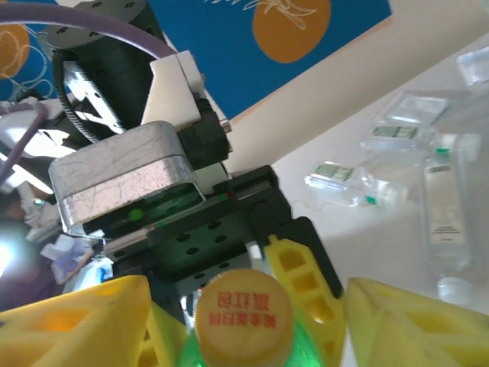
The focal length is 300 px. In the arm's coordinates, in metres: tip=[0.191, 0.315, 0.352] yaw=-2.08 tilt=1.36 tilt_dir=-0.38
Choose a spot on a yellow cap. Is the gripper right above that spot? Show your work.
Yellow cap: pixel (243, 310)
Going straight down, the gripper lands at: (247, 290)
Error right in the image ≈ 0.002 m
Error up in the image ≈ -0.009 m
Image right, in the arm's axes = (cos(yaw), sin(yaw)) = (cos(-2.08), sin(-2.08)) = (-0.487, -0.873)
Image up, in the arm's axes = (-sin(yaw), cos(yaw)) = (0.873, -0.487)
Move = error right × image right + error up × image up = 0.002 × (-0.487, -0.873) + (-0.009) × (0.873, -0.487) = (-0.009, 0.003) m
New position = tip + move = (0.191, 0.315) + (-0.009, 0.003) = (0.182, 0.318) m
Distance to move = √((-0.009)² + 0.003²) = 0.009 m
Lined up (within 0.02 m)? 0.009 < 0.02, so yes
